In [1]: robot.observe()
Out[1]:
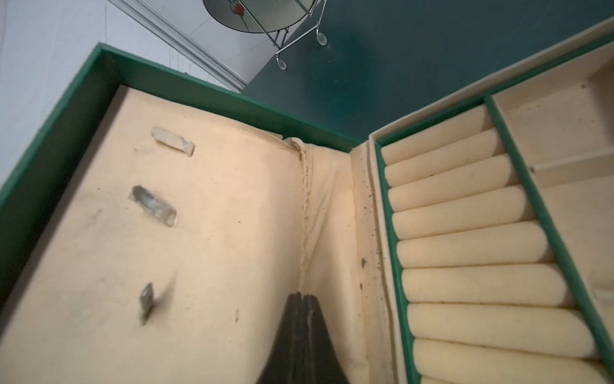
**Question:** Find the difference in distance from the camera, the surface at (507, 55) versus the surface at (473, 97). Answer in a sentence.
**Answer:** That's about 4.8 cm.

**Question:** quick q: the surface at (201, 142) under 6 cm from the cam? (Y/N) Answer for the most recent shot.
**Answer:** N

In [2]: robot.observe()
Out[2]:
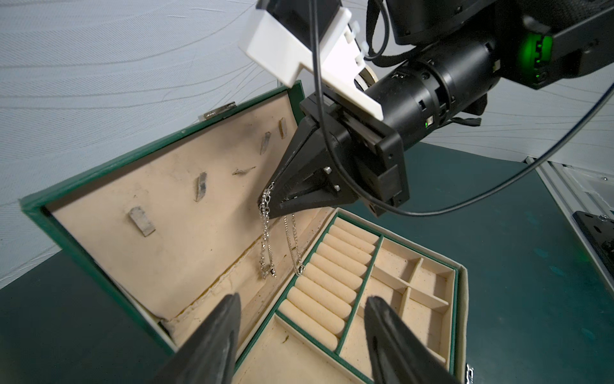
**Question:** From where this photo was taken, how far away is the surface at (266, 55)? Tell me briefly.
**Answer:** Approximately 10.5 cm.

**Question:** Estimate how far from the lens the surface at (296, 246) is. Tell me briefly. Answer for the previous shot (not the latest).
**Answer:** Maybe 13.1 cm.

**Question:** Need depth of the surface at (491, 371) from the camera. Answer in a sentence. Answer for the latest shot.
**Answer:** The surface at (491, 371) sits about 22.7 cm away.

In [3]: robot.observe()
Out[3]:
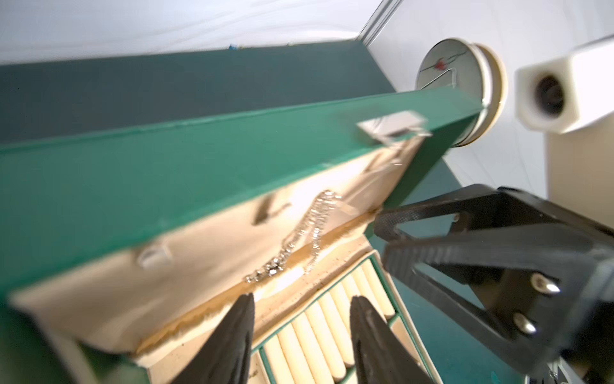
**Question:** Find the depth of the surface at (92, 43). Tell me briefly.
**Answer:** 23.1 cm from the camera.

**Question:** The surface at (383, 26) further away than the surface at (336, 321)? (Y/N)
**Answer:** Y

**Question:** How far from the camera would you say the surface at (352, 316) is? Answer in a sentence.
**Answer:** I'd say 9.4 cm.

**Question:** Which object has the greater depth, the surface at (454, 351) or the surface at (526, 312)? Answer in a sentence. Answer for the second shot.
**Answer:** That would be the surface at (526, 312).

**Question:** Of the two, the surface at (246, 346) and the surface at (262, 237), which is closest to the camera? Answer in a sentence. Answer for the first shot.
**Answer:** The surface at (246, 346) is nearer.

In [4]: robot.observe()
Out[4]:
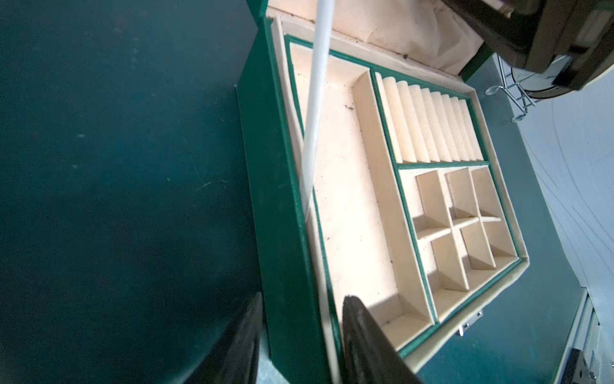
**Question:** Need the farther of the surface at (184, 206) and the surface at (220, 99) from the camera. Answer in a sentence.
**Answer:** That would be the surface at (220, 99).

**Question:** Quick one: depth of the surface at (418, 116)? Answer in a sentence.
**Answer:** I'd say 16.8 cm.

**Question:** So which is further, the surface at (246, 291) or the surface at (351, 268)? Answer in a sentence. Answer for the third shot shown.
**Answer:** The surface at (351, 268), it's more distant.

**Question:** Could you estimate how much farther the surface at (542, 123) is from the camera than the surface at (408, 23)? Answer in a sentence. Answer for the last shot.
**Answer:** The surface at (542, 123) is farther by 32.9 cm.

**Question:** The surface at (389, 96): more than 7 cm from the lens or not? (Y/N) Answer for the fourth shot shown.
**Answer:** Y

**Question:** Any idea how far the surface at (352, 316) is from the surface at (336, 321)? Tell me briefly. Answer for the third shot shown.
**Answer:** approx 13.3 cm

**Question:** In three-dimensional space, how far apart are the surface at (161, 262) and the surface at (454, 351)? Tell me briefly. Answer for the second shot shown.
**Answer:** Somewhere around 25.5 cm.

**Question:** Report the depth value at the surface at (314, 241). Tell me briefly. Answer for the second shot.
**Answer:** 26.9 cm, roughly.

